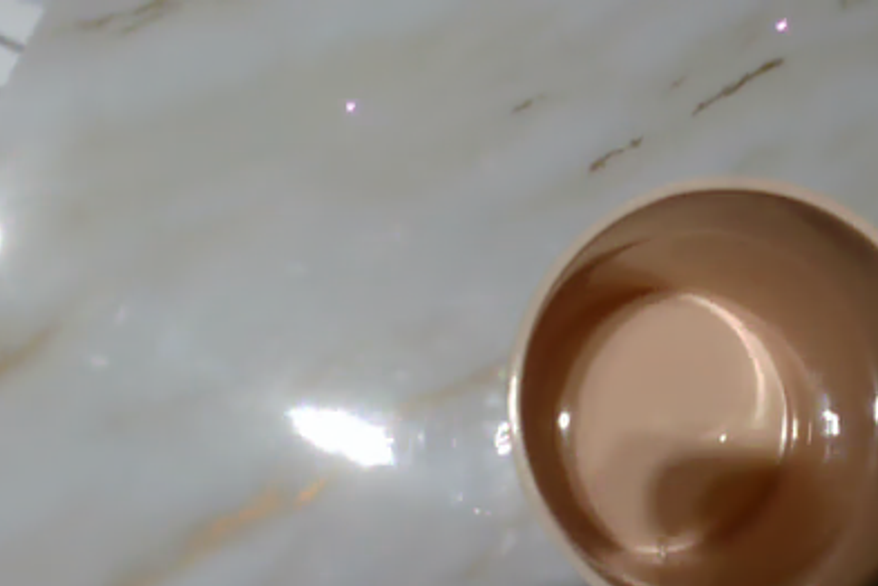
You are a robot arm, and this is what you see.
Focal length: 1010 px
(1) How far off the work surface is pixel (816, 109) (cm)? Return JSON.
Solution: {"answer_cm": 0.0}
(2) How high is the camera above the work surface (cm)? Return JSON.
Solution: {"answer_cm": 35.7}
